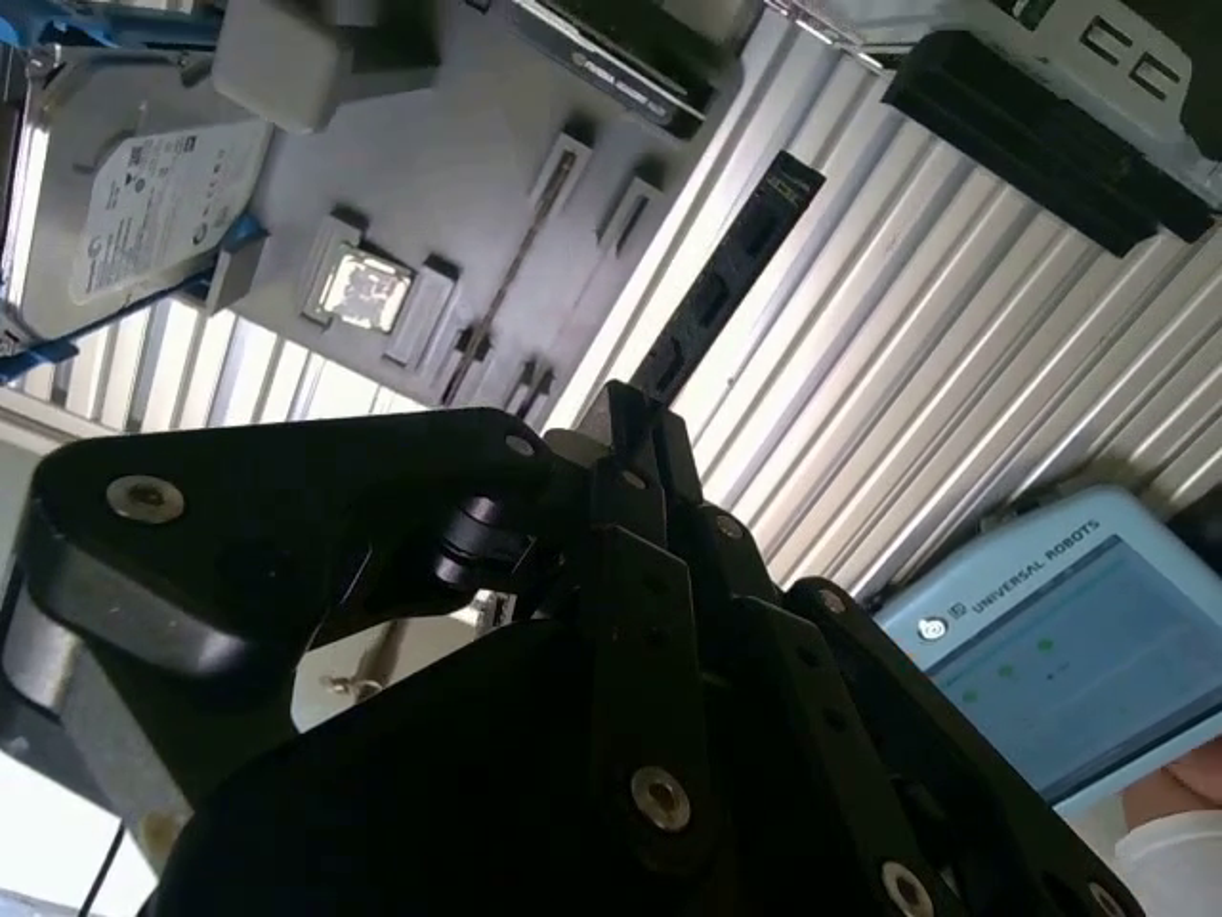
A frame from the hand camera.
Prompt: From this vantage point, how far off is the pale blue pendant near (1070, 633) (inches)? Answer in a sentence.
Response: From the lens, the pale blue pendant near (1070, 633) is about 17.0 in away.

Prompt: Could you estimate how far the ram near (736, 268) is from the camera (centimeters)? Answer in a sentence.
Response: The distance between the lens and the ram near (736, 268) is 14.1 cm.

